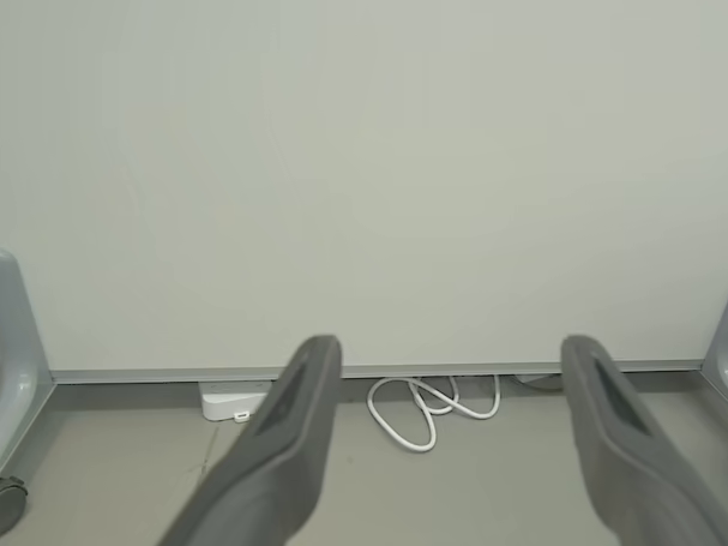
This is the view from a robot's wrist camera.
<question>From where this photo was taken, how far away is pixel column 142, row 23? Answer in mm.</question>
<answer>approx. 608 millimeters</answer>
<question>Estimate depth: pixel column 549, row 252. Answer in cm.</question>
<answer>approx. 74 centimeters</answer>
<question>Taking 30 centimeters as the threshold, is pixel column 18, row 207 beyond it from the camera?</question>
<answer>yep</answer>
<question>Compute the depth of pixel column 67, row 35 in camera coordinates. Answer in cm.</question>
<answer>approx. 61 centimeters</answer>
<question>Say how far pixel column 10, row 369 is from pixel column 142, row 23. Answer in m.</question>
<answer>approx. 0.44 meters</answer>
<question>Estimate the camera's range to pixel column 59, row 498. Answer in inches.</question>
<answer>approx. 28 inches</answer>
